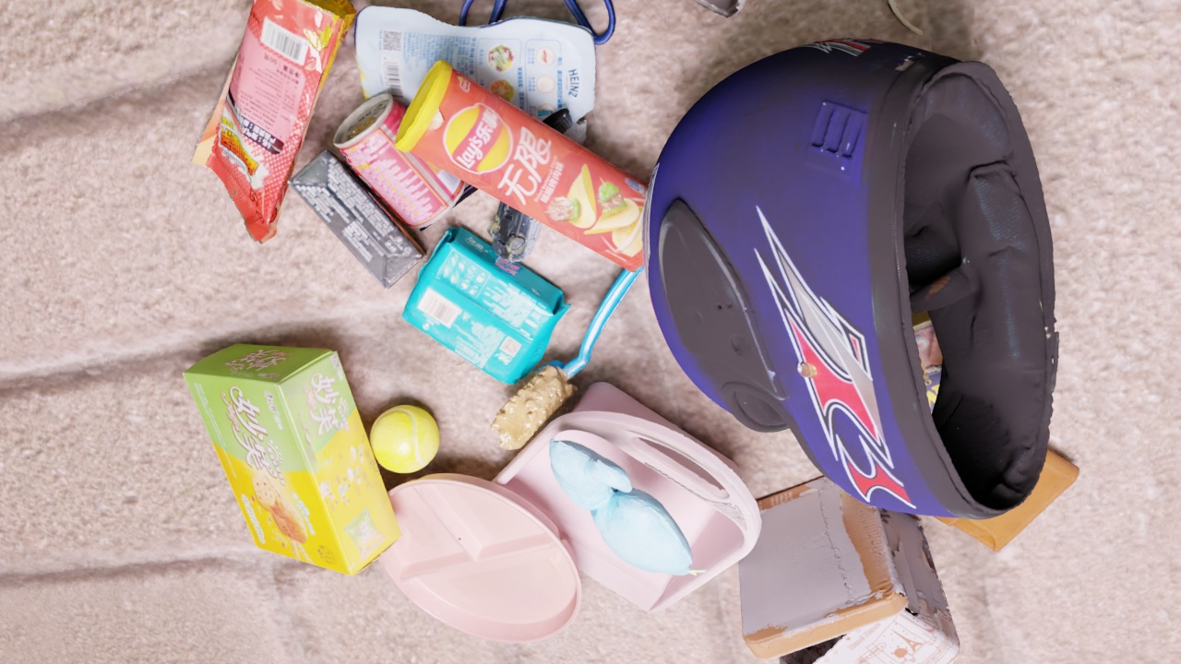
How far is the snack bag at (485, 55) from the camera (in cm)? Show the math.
Edge pixels: (354, 36), (595, 87)
Real size parallel to the image plane: about 19.7 cm
Size in pixels = sqrt((595 - 354)^2 + (87 - 36)^2) = 246 px
Focal length: about 850 px
Distance = focal length * real size / size in pixels = 850 * 19.7 / 246 = 68.1 cm
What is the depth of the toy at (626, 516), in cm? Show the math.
Edge pixels: (563, 440), (676, 575)
Real size parallel to the image plane: about 14.3 cm
Size in pixels = sqrt((676 - 563)^2 + (575 - 440)^2) = 176 px
Distance = focal length * real size / size in pixels = 850 * 14.3 / 176 = 69.1 cm
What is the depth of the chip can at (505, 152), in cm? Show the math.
Edge pixels: (411, 101), (642, 223)
Real size parallel to the image plane: about 20.0 cm
Size in pixels = sqrt((642 - 411)^2 + (223 - 101)^2) = 261 px
Distance = focal length * real size / size in pixels = 850 * 20.0 / 261 = 65.1 cm
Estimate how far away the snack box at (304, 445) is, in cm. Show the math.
Edge pixels: (251, 344), (350, 574)
Real size parallel to the image plane: about 24.1 cm
Size in pixels = sqrt((350 - 251)^2 + (574 - 344)^2) = 250 px
Distance = focal length * real size / size in pixels = 850 * 24.1 / 250 = 81.9 cm
